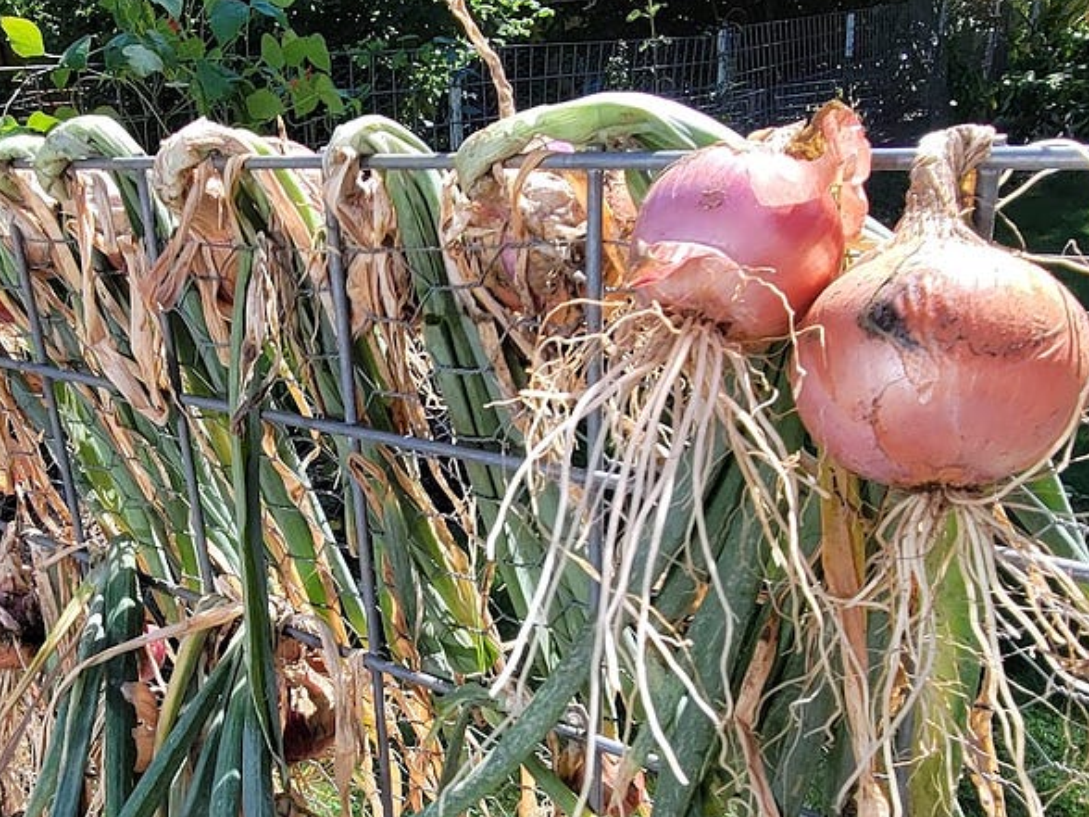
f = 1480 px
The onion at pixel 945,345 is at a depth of 44.1 cm.
